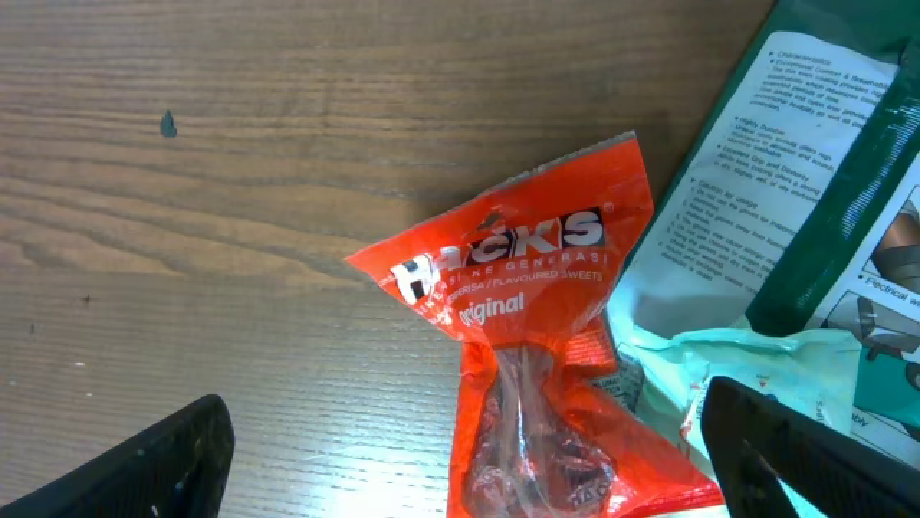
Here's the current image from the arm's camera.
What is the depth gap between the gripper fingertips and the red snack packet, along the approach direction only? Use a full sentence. In the gripper's forward direction, the gap from the tips to the red snack packet measures 8.1 centimeters.
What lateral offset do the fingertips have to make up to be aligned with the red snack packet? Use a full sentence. For the fingers to line up with the red snack packet, the hand should shift 1.7 centimeters right.
